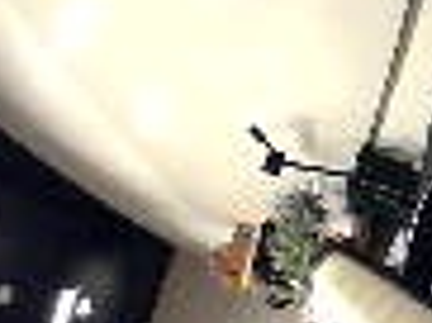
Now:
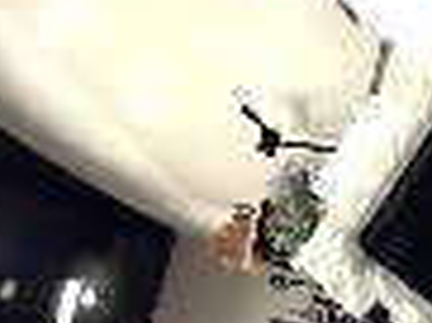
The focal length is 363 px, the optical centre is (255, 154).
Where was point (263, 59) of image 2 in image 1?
[271, 80]
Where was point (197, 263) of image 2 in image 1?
[194, 279]
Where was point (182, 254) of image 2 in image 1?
[180, 269]
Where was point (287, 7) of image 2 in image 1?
[298, 29]
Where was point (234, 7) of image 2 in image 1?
[246, 25]
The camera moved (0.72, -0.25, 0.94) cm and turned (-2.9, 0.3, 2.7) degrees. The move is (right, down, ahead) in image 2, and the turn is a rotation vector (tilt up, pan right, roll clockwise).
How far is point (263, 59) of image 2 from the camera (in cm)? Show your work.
In image 1: (271, 80)
Lens distortion: small
With the camera's turn undone = (271, 80) rotated by (2.9, -0.3, -2.7) degrees = (265, 60)
Shift in x = 265 - 263 = 2 px, too small to triangulate
Depth by eye ≈ 111.1 cm
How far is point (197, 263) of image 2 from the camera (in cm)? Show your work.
In image 1: (194, 279)
Lens distortion: small
With the camera's turn undone = (194, 279) rotated by (2.9, -0.3, -2.7) degrees = (198, 262)
Shift in x = 198 - 197 = 1 px, too small to triangulate
Depth by eye ≈ 701.8 cm
